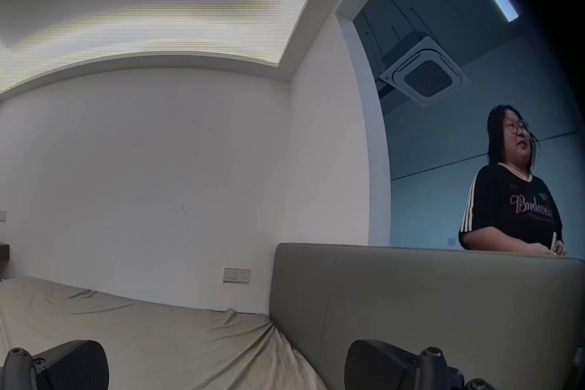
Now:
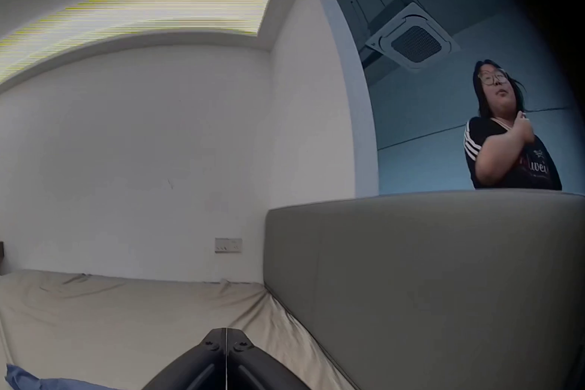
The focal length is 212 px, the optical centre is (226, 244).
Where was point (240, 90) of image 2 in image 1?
[259, 121]
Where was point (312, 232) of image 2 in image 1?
[325, 273]
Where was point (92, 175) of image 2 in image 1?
[107, 192]
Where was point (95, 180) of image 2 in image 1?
[109, 198]
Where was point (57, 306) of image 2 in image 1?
[62, 322]
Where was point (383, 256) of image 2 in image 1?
[394, 306]
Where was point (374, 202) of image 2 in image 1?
[388, 253]
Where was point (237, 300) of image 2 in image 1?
[243, 332]
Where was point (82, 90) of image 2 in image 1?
[103, 105]
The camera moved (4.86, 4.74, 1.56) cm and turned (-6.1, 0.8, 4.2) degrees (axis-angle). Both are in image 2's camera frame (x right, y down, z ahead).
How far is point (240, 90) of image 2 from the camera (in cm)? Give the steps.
In image 1: (259, 121)
Lens distortion: too large to triangulate
Estimated depth ≈ 129.3 cm
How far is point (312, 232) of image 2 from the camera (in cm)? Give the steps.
In image 1: (325, 273)
Lens distortion: too large to triangulate
Estimated depth ≈ 72.2 cm
